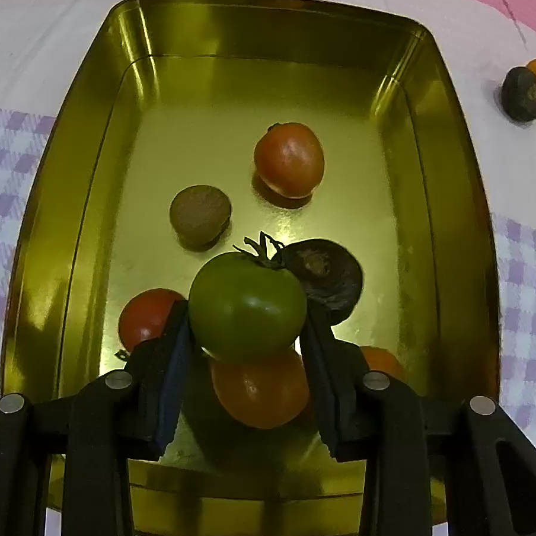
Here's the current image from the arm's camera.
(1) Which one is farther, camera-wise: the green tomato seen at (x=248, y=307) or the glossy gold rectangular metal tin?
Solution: glossy gold rectangular metal tin
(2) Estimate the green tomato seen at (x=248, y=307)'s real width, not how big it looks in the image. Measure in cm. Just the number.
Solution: 3.5
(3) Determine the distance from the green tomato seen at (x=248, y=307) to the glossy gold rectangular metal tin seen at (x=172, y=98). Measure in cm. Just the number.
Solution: 13.6
